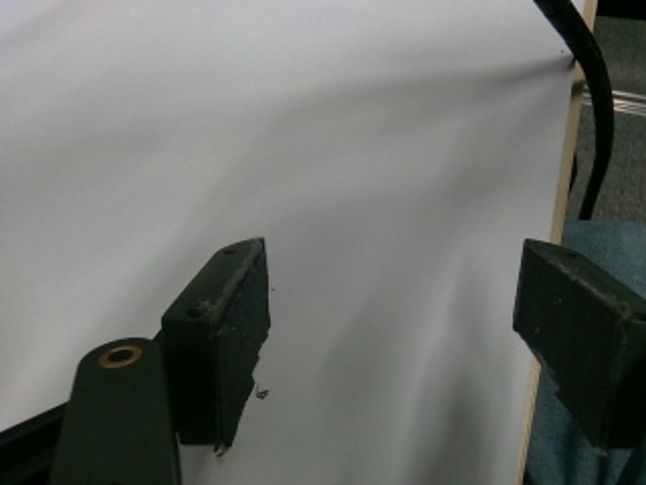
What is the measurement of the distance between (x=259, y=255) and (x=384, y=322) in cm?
5.7

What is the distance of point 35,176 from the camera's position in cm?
19.1

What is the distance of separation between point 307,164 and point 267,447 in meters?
0.11

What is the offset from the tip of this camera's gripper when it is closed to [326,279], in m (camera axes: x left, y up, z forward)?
(0.017, -0.005, 0.034)

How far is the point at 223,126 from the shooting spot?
0.656 ft

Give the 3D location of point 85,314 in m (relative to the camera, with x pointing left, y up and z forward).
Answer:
(0.077, -0.023, 0.148)

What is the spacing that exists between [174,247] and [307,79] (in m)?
0.11

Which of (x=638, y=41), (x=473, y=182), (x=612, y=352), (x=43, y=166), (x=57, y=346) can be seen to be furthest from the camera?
(x=638, y=41)

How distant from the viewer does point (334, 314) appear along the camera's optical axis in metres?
0.14

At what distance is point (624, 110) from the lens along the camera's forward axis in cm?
117.5

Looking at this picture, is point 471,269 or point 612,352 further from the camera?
point 471,269

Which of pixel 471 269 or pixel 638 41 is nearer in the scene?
pixel 471 269

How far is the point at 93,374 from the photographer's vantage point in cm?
6.5

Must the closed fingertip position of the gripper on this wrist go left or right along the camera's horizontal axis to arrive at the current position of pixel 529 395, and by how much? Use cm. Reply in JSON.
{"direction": "right", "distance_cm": 3.9}

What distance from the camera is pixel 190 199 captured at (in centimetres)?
17.5

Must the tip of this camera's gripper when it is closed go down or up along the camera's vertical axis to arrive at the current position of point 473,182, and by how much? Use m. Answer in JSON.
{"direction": "up", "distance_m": 0.031}

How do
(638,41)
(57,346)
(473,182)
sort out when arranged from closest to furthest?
(57,346) → (473,182) → (638,41)

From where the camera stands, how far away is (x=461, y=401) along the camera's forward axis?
0.12 metres

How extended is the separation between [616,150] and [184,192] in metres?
1.25

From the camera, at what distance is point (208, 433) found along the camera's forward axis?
72 millimetres

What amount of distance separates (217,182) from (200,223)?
0.02m

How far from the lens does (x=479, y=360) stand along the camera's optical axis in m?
0.12

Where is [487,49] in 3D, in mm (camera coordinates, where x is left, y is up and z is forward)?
(-84, 99, 218)

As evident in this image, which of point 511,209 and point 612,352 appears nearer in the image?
point 612,352

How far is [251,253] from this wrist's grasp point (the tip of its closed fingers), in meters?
0.04

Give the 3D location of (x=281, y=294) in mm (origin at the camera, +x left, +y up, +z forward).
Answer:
(13, -17, 145)

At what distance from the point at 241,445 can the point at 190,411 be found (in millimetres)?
54
